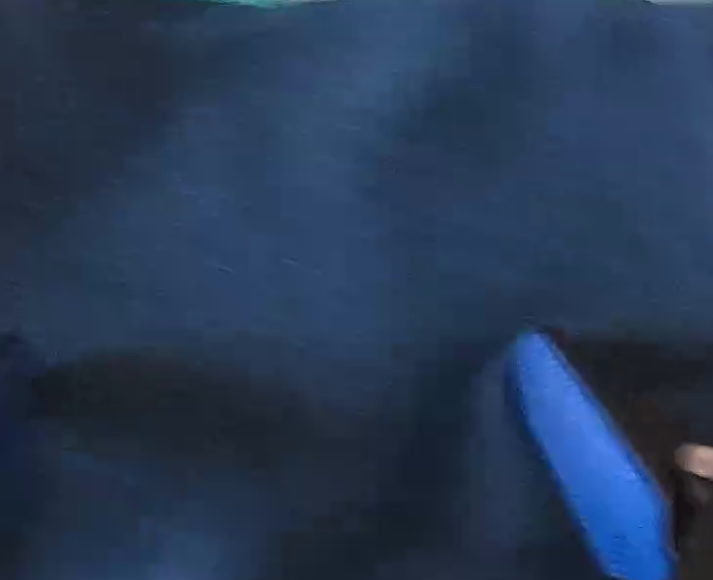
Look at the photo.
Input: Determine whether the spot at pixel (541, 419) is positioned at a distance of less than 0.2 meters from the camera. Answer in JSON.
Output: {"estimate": true}
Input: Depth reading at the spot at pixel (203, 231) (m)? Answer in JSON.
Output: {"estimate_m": 0.133}
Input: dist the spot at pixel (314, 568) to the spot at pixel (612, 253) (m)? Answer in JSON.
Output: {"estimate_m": 0.097}
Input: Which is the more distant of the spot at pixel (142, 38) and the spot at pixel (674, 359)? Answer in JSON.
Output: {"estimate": "spot at pixel (142, 38)"}
